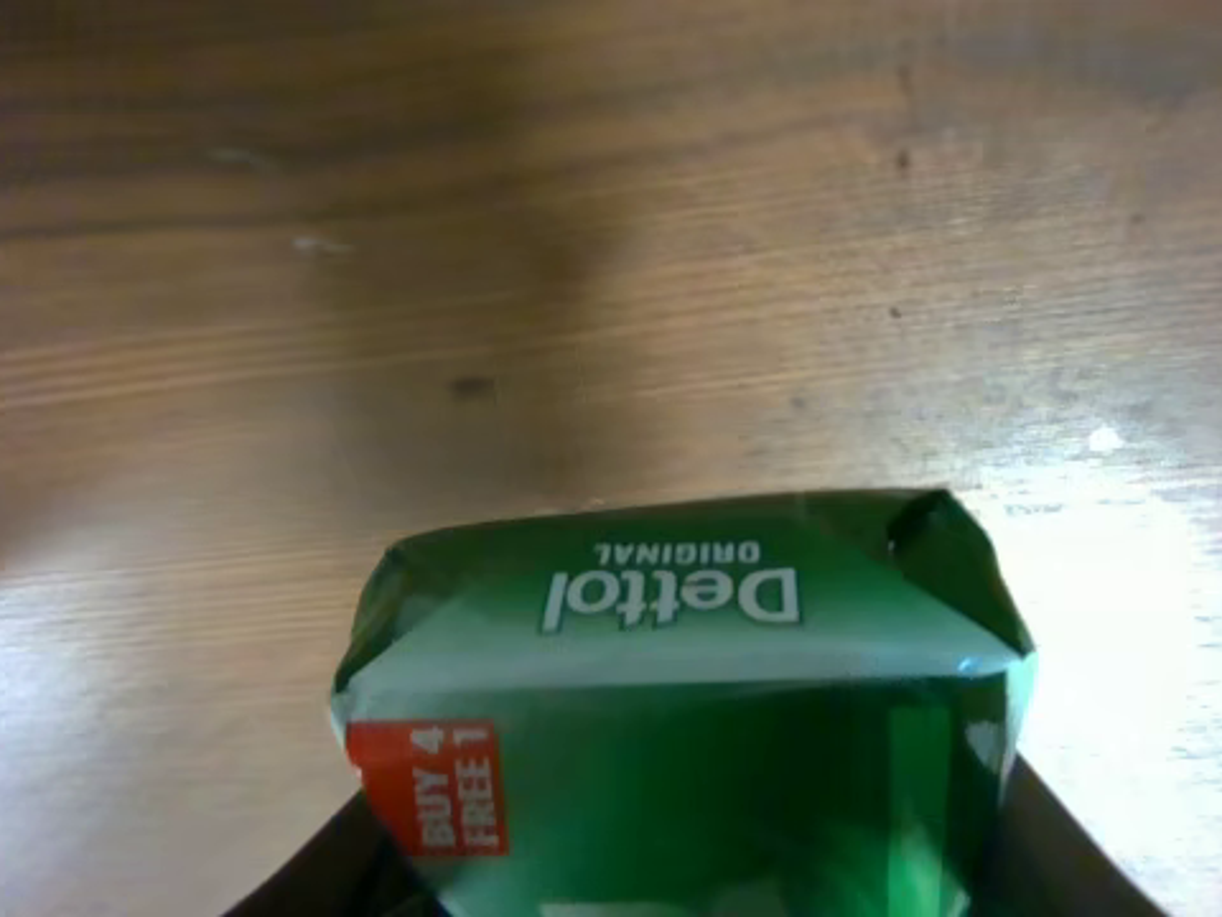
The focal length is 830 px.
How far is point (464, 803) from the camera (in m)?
0.07
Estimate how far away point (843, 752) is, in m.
0.06
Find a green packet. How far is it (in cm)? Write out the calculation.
Position in the image: (683, 699)
Endpoints: (332, 704), (1024, 704)
Size in pixels = 1024 − 332 = 692 px
True size ≈ 5.3 cm
Distance = focal length × true size ÷ size in pixels = 830 × 5.3 ÷ 692 = 6.4 cm
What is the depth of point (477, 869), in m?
0.07
